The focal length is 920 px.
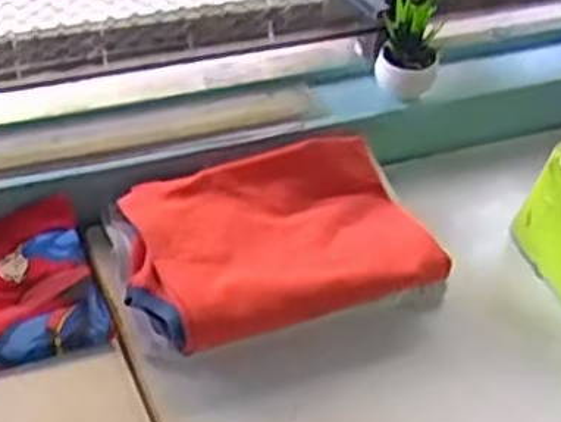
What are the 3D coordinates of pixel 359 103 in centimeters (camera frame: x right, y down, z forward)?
(7.9, -11.0, 97.3)

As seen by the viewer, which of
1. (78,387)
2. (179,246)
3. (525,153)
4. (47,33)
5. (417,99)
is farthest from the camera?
(525,153)

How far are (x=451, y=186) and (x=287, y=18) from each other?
10.35 inches

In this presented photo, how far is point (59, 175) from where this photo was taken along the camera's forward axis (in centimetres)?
82.4

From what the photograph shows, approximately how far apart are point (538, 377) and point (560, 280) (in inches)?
4.72

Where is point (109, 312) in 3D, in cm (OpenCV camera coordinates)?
(-14.2, 8.4, 74.9)

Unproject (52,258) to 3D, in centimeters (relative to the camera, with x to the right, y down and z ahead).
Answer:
(-19.7, 4.0, 77.5)

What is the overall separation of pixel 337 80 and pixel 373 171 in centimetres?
12.7

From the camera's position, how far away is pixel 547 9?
1.080 meters

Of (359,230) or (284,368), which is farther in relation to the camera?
(359,230)

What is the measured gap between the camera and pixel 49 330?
72.7cm

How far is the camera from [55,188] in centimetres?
82.3

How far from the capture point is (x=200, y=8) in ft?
3.173

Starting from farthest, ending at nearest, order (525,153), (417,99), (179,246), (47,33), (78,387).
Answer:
(525,153) → (417,99) → (47,33) → (179,246) → (78,387)

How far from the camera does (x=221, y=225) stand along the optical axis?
2.611 ft

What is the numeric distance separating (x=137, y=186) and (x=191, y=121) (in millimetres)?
94

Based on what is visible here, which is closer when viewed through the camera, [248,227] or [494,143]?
[248,227]

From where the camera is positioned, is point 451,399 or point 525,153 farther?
point 525,153

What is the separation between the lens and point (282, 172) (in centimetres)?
84.3

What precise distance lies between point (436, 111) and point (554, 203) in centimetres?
19.3

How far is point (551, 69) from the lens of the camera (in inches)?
42.65

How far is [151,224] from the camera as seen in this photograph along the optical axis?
0.782m

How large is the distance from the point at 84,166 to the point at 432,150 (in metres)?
0.395
